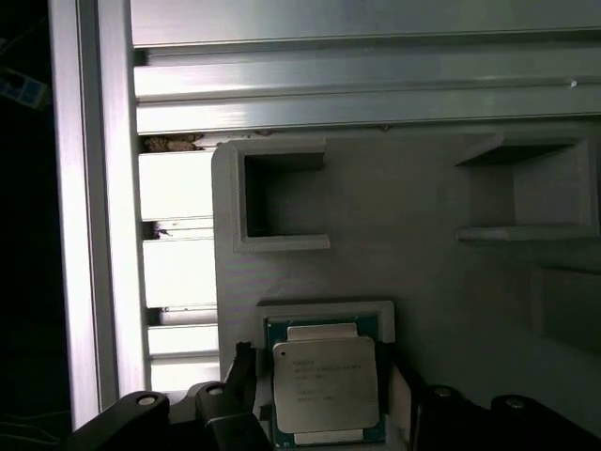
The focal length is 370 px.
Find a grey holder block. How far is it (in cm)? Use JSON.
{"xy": [272, 178], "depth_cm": 16.6}
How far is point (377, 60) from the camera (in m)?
0.172
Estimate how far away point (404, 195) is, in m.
0.167
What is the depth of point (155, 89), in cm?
17.1
